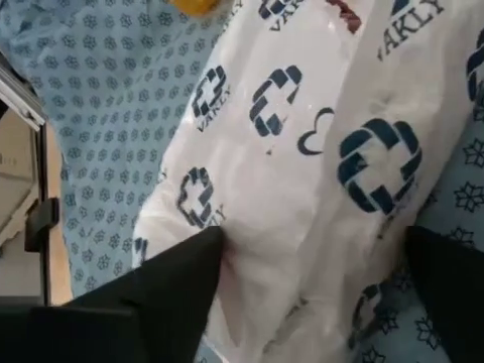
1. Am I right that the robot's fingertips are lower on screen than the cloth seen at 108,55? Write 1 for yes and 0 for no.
1
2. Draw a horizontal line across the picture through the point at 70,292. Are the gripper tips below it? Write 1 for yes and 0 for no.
0
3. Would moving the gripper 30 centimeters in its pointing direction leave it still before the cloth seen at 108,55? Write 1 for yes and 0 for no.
0
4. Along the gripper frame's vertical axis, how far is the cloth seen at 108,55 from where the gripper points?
up by 60 millimeters
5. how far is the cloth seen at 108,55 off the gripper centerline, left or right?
left by 138 millimeters
